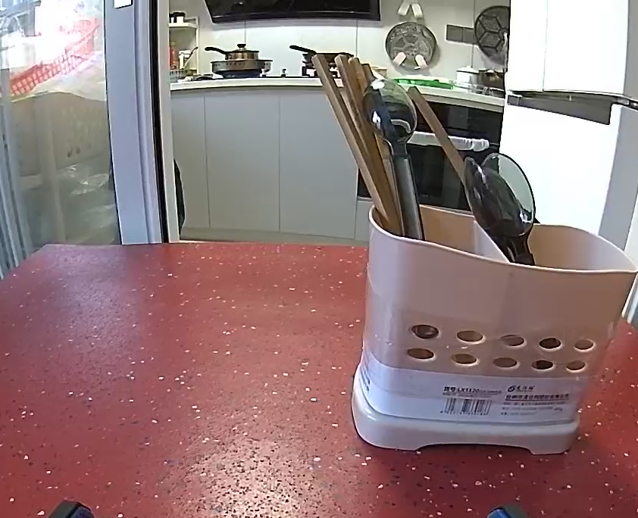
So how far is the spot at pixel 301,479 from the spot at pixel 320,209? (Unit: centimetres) 189.4 cm.
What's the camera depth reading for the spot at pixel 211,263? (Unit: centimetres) 53.4 cm.
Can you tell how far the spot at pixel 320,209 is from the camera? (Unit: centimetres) 209.9 cm.
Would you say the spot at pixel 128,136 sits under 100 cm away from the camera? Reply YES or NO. YES.
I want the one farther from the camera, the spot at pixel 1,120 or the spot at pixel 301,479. The spot at pixel 1,120.
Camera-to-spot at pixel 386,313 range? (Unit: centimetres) 24.0 cm.
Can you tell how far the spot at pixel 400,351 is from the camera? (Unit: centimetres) 24.3 cm.
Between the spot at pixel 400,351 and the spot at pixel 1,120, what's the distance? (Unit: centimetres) 76.3 cm.
